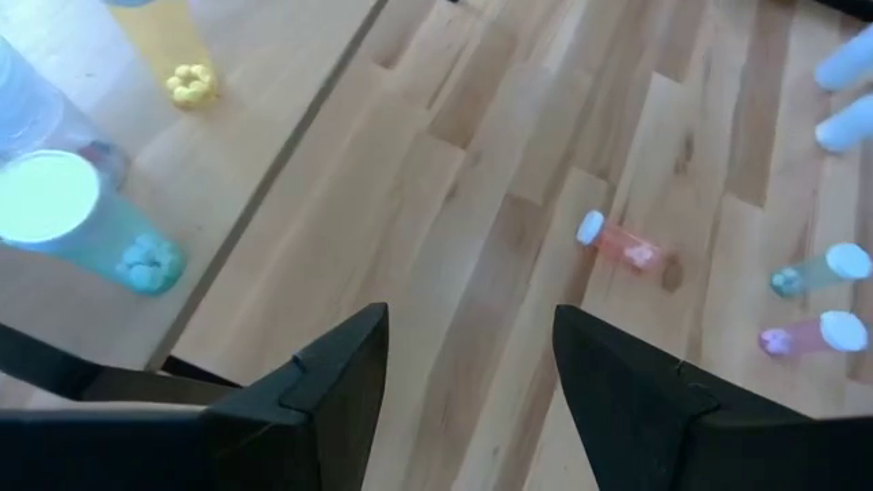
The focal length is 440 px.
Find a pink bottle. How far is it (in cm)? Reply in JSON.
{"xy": [617, 243], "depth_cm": 36.2}
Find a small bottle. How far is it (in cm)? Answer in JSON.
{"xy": [843, 265], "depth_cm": 31.4}
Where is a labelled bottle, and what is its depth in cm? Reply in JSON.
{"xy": [44, 123], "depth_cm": 13.6}
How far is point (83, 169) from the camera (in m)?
0.115
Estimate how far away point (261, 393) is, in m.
0.062
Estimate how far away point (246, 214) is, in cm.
18.3
